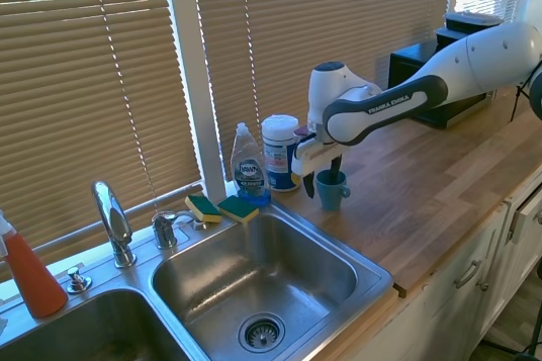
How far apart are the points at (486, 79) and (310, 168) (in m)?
0.44
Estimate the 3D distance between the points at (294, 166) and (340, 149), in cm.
14.5
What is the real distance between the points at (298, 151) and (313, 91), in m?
0.14
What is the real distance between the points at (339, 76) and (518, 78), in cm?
35.1
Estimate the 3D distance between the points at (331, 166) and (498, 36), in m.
0.54
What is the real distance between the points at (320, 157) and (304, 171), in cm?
5.6
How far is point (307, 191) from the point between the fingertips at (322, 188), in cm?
5.3
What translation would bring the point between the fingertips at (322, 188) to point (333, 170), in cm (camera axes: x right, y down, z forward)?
3.0, -4.9, -0.2
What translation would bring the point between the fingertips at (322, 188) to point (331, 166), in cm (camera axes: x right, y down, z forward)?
2.5, -6.0, -0.2
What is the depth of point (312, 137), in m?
0.96
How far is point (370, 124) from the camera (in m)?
0.80
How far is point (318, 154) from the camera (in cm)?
98.8
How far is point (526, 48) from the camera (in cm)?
66.8
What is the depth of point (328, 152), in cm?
101.3
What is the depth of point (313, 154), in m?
0.97
